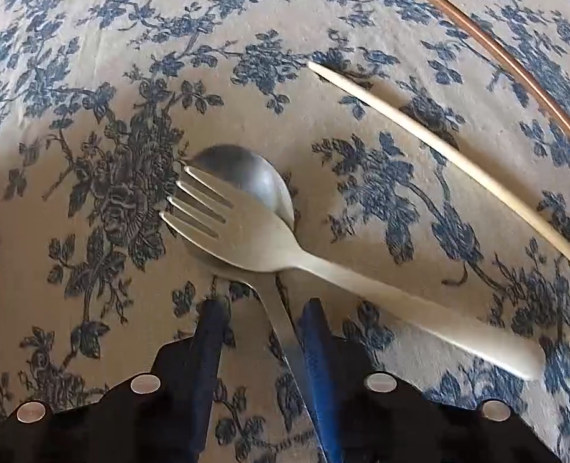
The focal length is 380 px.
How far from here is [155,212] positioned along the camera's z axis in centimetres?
15.0

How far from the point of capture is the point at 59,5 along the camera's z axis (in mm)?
228

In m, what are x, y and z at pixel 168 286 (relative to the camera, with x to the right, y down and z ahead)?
(-0.043, 0.021, 0.138)

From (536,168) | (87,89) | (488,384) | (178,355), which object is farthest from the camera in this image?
(87,89)

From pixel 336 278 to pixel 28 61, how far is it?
24.4 cm

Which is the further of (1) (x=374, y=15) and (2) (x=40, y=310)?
(1) (x=374, y=15)

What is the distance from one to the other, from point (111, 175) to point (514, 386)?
0.19 m

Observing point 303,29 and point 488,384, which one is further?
point 303,29

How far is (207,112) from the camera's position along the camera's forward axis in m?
0.17

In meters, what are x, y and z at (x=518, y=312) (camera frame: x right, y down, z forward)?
(0.091, 0.032, 0.128)

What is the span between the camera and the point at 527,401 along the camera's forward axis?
4.47 inches

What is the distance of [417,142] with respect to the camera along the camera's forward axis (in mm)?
158

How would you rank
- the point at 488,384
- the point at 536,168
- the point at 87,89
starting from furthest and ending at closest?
the point at 87,89
the point at 536,168
the point at 488,384

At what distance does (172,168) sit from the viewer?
158 mm

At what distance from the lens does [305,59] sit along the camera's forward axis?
0.18 m

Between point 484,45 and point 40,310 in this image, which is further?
point 484,45

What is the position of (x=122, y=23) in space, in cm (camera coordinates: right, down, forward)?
(-10.4, -13.5, 20.6)

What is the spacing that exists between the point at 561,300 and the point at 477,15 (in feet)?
0.60

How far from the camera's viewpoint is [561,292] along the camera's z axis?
129mm

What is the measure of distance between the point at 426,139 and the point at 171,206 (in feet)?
0.37

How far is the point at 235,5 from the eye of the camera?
204 millimetres

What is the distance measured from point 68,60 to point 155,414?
22.0 cm

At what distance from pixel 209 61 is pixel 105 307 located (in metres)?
0.13
